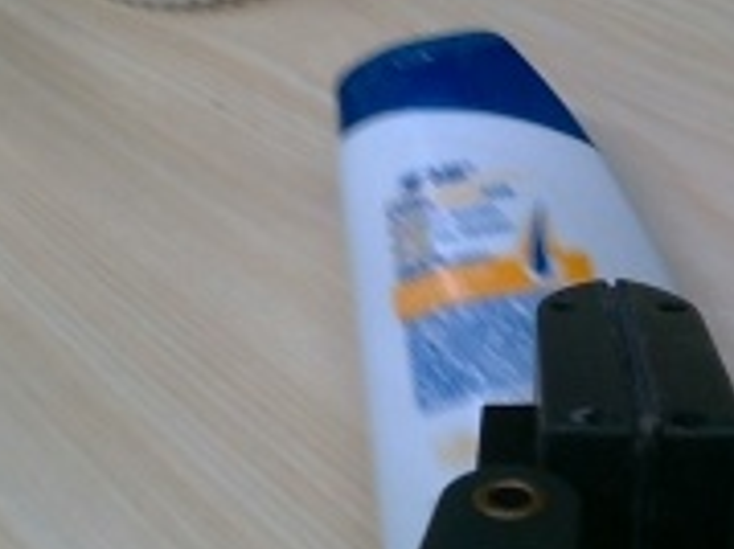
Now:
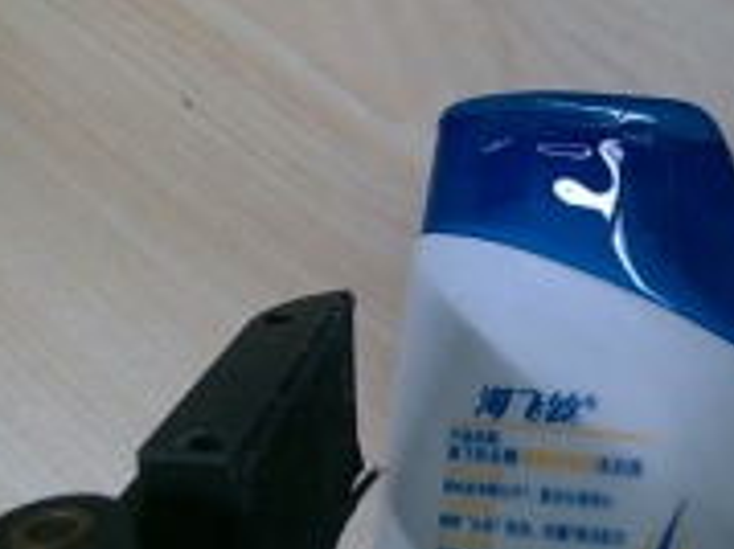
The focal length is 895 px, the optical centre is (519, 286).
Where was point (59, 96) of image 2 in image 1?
[130, 107]
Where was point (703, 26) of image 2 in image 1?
[567, 46]
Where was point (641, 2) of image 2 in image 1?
[527, 36]
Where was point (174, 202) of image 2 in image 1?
[202, 162]
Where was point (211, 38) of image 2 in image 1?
[239, 70]
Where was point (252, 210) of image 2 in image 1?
[256, 163]
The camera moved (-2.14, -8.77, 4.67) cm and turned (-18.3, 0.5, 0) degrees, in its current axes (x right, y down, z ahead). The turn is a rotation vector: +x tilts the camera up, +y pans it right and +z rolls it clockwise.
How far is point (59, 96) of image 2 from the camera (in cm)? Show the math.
In image 1: (130, 107)
Lens distortion: small
Without the rotation = (130, 107) rotated by (18.3, -0.5, 0) degrees = (70, -224)
Disparity in y = -224 - 96 = -320 px
Pixels from centre = -224 - 286 = -510 px
Depth = (focal length * move down - pixels from centre * move ahead) / disparity = (895 * (-8.77) - (-510) * 4.67) / (-320) = (-7849.15 - (-2381.7)) / (-320) = -5467.45 / (-320) = 17.1 cm
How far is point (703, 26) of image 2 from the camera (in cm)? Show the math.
In image 1: (567, 46)
Lens distortion: small
Without the rotation = (567, 46) rotated by (18.3, -0.5, 0) degrees = (566, -302)
Disparity in y = -302 - 26 = -328 px
Pixels from centre = -302 - 286 = -588 px
Depth = (focal length * move down - pixels from centre * move ahead) / disparity = (895 * (-8.77) - (-588) * 4.67) / (-328) = (-7849.15 - (-2745.96)) / (-328) = -5103.19 / (-328) = 15.6 cm
